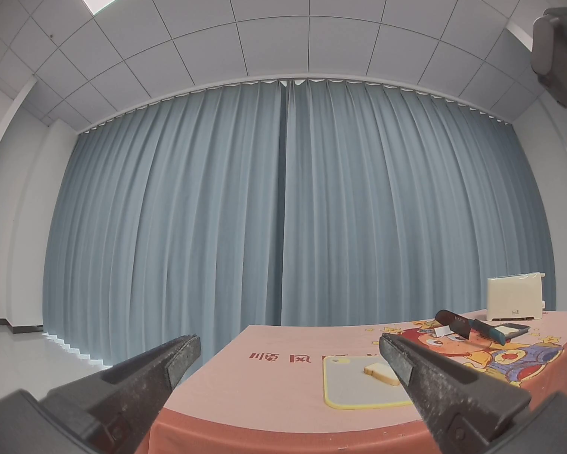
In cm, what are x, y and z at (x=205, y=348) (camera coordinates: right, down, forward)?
(-54.6, 83.3, 114.5)

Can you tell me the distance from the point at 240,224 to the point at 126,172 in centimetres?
140.2

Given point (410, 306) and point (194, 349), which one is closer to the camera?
point (194, 349)

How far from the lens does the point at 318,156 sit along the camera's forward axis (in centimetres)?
144.8

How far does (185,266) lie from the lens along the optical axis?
4.324 ft

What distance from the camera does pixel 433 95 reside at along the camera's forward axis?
162.4cm

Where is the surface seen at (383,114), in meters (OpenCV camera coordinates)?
(0.931, -1.073, 1.579)

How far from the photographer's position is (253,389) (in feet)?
0.827

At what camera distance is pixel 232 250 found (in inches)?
51.61

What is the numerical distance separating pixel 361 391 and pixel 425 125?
2.189 metres

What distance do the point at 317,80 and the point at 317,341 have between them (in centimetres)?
222.9

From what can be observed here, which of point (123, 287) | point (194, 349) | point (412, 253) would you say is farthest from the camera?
point (123, 287)

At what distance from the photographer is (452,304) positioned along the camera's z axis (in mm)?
1090

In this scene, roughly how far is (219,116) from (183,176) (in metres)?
0.670

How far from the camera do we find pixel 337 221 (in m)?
1.309

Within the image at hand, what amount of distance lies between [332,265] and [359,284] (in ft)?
0.715

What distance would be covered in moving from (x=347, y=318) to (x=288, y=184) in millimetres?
987

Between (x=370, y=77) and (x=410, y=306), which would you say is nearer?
(x=410, y=306)

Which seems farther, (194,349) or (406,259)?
(406,259)

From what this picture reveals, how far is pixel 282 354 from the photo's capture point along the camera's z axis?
1.365 ft

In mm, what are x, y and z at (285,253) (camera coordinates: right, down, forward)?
(11, 166, 1234)

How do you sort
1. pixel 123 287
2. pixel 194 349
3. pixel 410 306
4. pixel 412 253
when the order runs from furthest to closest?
1. pixel 123 287
2. pixel 412 253
3. pixel 410 306
4. pixel 194 349

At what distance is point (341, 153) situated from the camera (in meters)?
1.461
